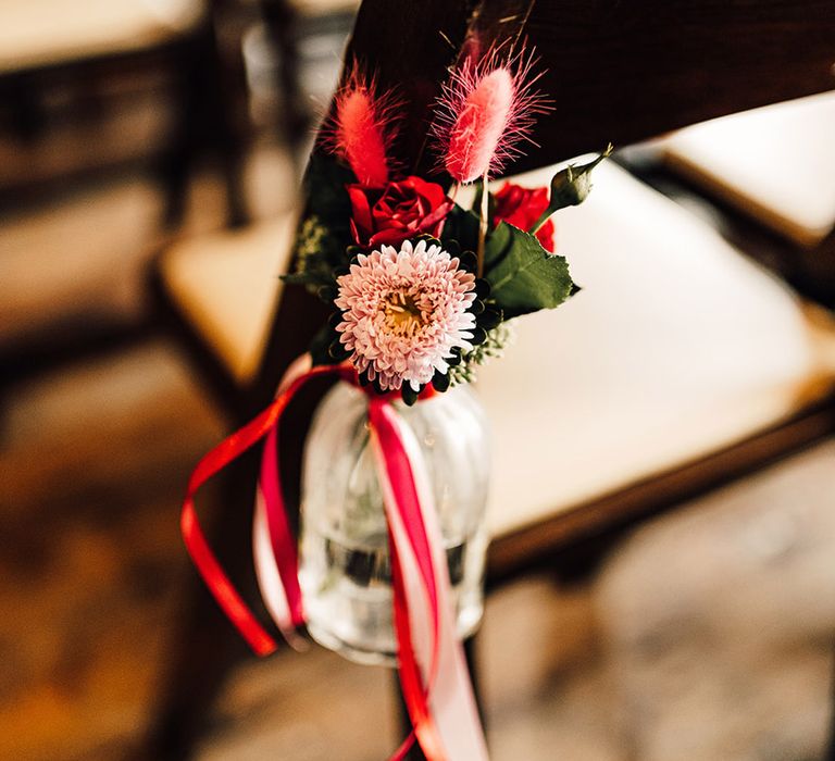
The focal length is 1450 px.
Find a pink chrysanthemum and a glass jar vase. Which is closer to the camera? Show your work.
Pink chrysanthemum: pixel (406, 313), depth ~ 47.4 cm
Glass jar vase: pixel (362, 519), depth ~ 60.6 cm
Compare the depths: 47.4 < 60.6
Answer: pink chrysanthemum
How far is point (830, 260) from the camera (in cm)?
82.0
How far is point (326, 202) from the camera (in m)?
0.529
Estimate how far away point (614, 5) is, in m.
0.466
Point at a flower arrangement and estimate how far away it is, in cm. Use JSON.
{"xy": [428, 241], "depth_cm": 49.0}
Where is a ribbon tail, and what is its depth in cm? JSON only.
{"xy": [424, 600], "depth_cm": 54.8}
